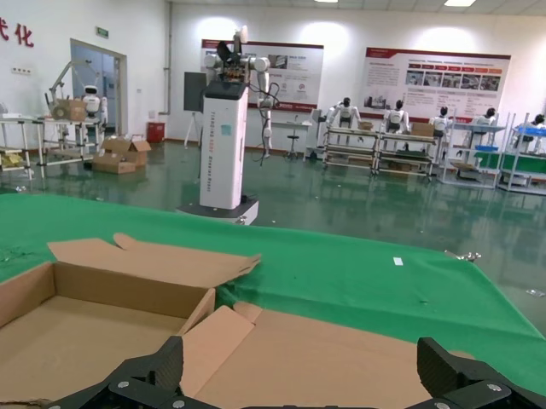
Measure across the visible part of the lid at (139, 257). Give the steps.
Physical size ≈ 31.0 cm
Edges: (50, 243), (244, 274)
Size in the image = sqrt((244 - 50)^2 + (274 - 243)^2) = 196 px
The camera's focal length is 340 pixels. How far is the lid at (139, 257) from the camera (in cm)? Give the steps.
Depth = focal length * physical size / size in the image = 340 * 31.0 / 196 = 53.8 cm
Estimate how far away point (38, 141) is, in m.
4.471
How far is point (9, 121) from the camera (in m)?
3.876
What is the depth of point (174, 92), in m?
7.083
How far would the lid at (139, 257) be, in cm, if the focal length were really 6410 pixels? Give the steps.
Depth = focal length * physical size / size in the image = 6410 * 31.0 / 196 = 1013.8 cm
